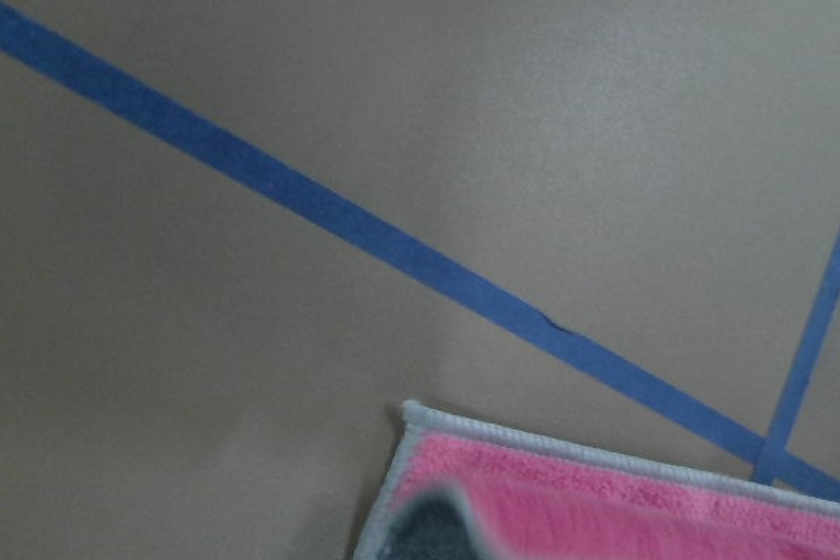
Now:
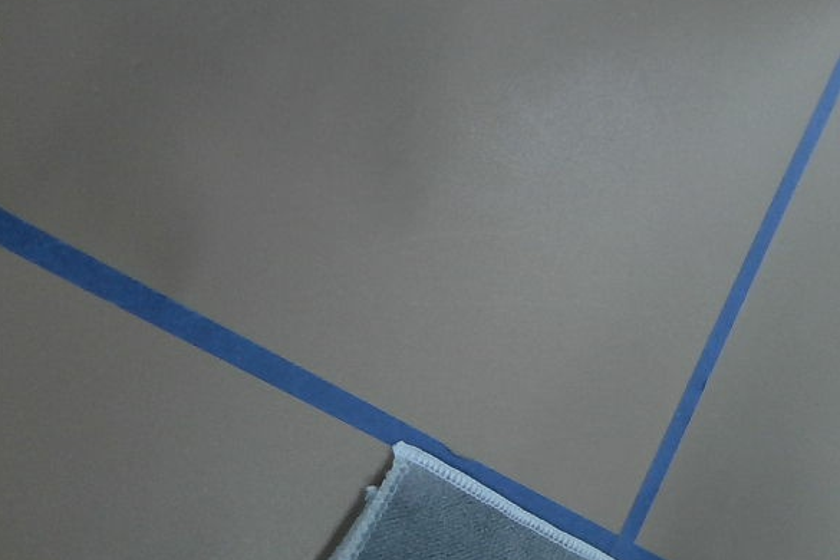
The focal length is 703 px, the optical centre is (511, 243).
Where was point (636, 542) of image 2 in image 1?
[787, 447]
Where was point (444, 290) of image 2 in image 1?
[528, 110]
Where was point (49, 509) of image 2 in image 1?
[27, 380]
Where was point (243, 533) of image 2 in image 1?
[289, 420]
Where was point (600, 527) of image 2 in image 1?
[743, 428]
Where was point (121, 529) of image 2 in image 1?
[126, 410]
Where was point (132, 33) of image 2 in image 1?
out of view
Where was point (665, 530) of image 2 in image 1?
[820, 434]
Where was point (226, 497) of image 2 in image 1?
[264, 371]
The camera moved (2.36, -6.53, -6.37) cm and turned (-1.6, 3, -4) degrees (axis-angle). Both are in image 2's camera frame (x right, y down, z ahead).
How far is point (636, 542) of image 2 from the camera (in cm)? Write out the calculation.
In image 1: (787, 447)
Lens distortion: small
Without the rotation = (787, 447) rotated by (1.6, -3, 4) degrees = (730, 439)
Parallax in y = 439 - 542 = -103 px
Pixels from centre = 439 - 243 = 196 px
Depth = (focal length · move down - pixels from centre · move ahead) / parallax = (703 · (-6.53) - 196 · (-6.37)) / (-103) = (-4590.59 - (-1248.52)) / (-103) = -3342.07 / (-103) = 32.4 cm
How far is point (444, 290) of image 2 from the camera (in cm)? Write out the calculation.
In image 1: (528, 110)
Lens distortion: small
Without the rotation = (528, 110) rotated by (1.6, -3, 4) degrees = (501, 90)
Parallax in y = 90 - 290 = -200 px
Pixels from centre = 90 - 243 = -153 px
Depth = (focal length · move down - pixels from centre · move ahead) / parallax = (703 · (-6.53) - (-153) · (-6.37)) / (-200) = (-4590.59 - 974.61) / (-200) = -5565.2 / (-200) = 27.8 cm
